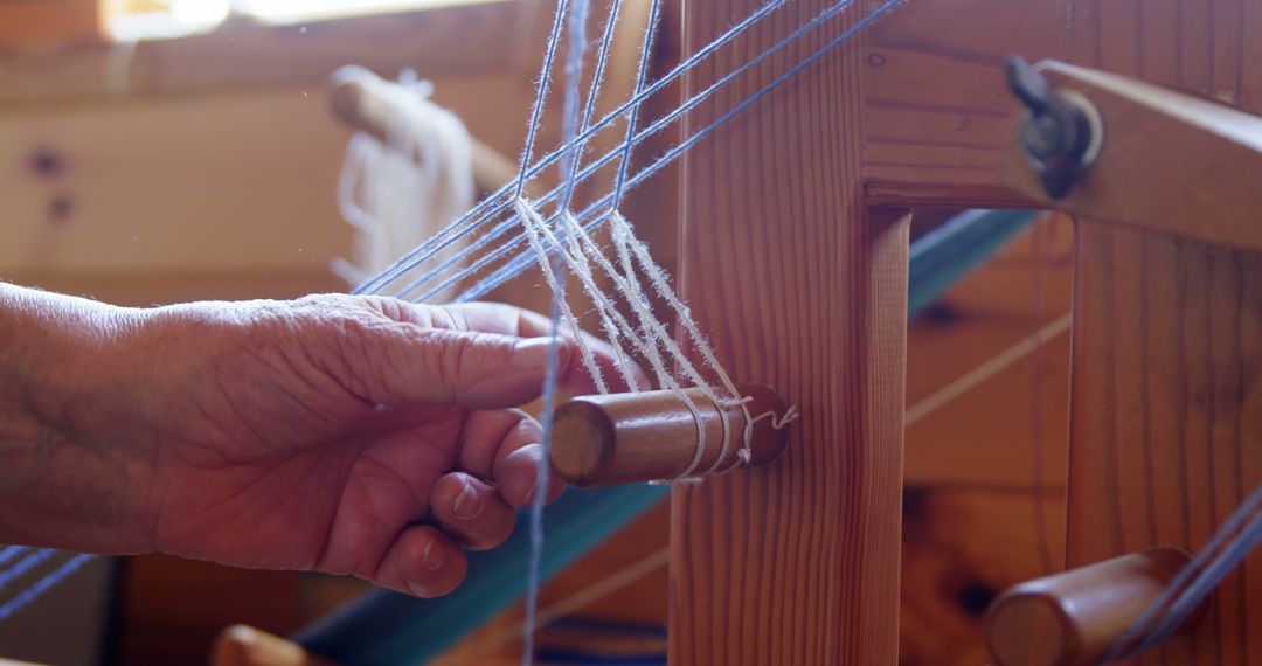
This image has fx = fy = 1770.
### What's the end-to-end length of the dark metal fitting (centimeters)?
4.1 cm.

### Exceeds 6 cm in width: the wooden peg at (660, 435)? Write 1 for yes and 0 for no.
0

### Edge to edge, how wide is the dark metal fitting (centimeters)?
2.4 cm.

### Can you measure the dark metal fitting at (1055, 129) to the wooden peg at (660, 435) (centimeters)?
15.7 cm.

